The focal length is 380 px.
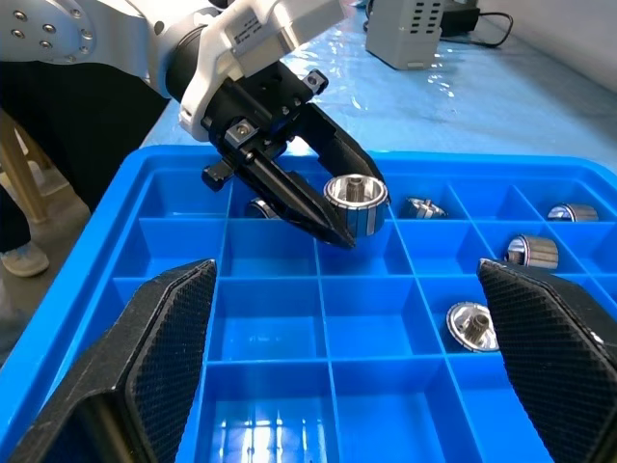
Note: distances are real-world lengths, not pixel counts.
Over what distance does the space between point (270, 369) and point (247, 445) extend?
0.114 ft

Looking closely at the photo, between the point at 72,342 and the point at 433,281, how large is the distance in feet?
0.580

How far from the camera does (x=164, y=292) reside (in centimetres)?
7.6

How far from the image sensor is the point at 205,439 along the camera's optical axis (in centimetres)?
16.2

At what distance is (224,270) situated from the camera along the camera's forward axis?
21.9 centimetres

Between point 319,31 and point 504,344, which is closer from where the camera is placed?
point 504,344

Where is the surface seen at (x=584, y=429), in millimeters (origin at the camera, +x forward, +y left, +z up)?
(64, -49, -34)

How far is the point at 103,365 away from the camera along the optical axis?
61 millimetres

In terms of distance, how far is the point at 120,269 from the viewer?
0.199 meters

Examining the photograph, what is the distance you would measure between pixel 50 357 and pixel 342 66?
57.2 cm

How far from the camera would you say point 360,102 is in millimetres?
488

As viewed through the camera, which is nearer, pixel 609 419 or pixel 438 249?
pixel 609 419

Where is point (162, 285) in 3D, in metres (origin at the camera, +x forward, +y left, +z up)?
(0.079, 0.029, -0.012)

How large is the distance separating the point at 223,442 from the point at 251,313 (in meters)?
0.067

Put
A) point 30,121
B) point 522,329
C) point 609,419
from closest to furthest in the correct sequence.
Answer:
point 609,419 < point 522,329 < point 30,121

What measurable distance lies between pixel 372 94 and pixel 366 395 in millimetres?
429

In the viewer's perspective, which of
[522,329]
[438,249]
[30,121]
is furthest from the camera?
[30,121]

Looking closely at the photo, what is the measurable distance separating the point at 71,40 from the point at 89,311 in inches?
6.13

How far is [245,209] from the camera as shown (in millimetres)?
261

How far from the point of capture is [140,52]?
223mm

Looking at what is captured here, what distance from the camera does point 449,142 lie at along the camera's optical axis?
0.420 metres

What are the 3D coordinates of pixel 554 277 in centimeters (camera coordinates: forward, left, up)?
(8.0, -5.4, -1.0)

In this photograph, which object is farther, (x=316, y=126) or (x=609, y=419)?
(x=316, y=126)
